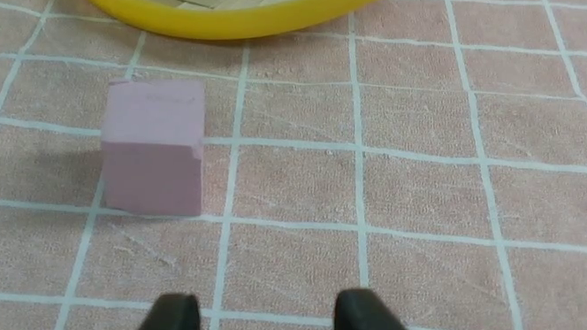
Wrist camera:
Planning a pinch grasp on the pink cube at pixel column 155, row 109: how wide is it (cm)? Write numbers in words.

Three centimetres

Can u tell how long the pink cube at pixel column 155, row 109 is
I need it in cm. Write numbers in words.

Five centimetres

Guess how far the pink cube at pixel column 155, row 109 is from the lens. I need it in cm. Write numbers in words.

Twenty-eight centimetres

